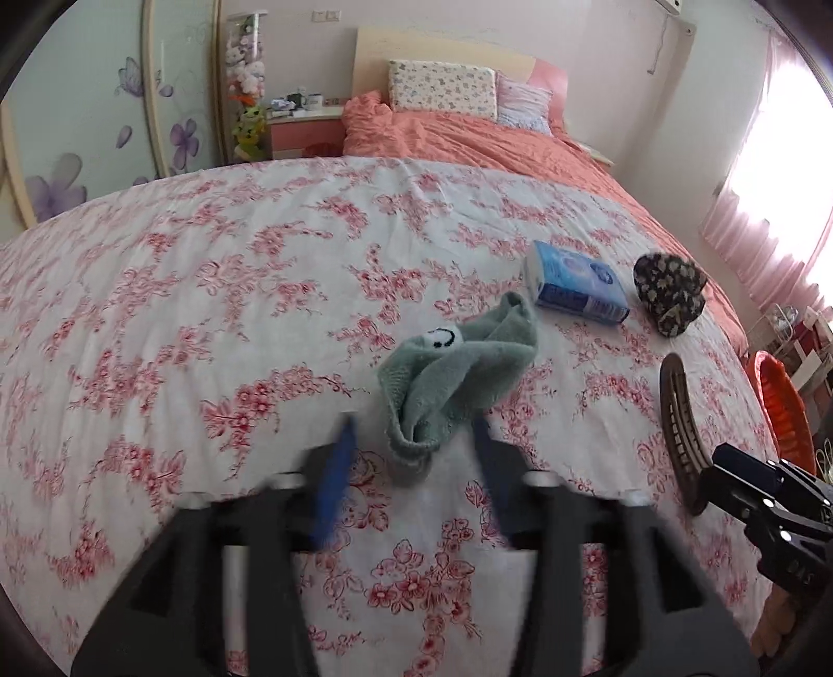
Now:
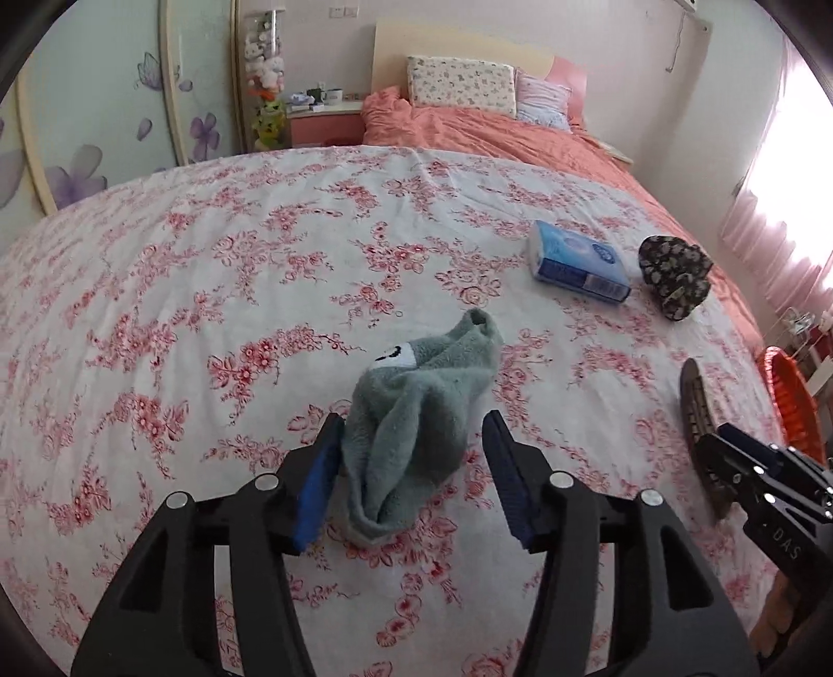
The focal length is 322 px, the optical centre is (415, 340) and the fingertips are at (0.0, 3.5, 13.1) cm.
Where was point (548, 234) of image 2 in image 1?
[548, 256]
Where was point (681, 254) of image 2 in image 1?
[677, 272]
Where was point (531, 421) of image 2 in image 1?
[539, 457]
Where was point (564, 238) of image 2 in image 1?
[563, 260]
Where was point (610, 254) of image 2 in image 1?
[608, 274]
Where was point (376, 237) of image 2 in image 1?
[370, 262]
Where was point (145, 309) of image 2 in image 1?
[128, 343]
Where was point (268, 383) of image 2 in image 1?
[269, 430]
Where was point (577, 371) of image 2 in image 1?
[580, 399]
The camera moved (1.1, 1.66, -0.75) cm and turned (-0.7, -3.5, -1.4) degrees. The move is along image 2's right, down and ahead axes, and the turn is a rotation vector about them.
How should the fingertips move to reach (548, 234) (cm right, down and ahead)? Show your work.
In image 1: (548, 256)
Lens distortion: too large to triangulate
Depth ~ 20.5 cm
Right of the camera ~ 9.5 cm
Down from the camera ~ -7.5 cm
Offset = (right, down, depth) - fingertips = (9.5, -7.5, 20.5) - (0.0, 3.5, 13.1) = (9.5, -11.0, 7.4) cm
Between the fingers? no
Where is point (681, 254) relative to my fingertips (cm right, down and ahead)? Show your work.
In image 1: (677, 272)
Lens distortion: noticeable, but triangulation still works here
With the camera's turn undone = (677, 272) rotated by (0.7, 3.5, 1.4) degrees = (714, 271)
Shift in x = 714 - 681 = 33 px
Pixels from centre = 714 - 415 = 299 px
Depth = (focal length * move right - pixels from centre * move ahead) / shift = (322 * 1.1 - 299 * (-0.75)) / 33 = (354.2 - (-224.25)) / 33 = 578.45 / 33 = 17.5 cm
Right of the camera ~ 20.2 cm
Down from the camera ~ -6.5 cm
Offset = (right, down, depth) - fingertips = (20.2, -6.5, 17.5) - (0.0, 3.5, 13.1) = (20.2, -10.0, 4.4) cm
Between the fingers? no
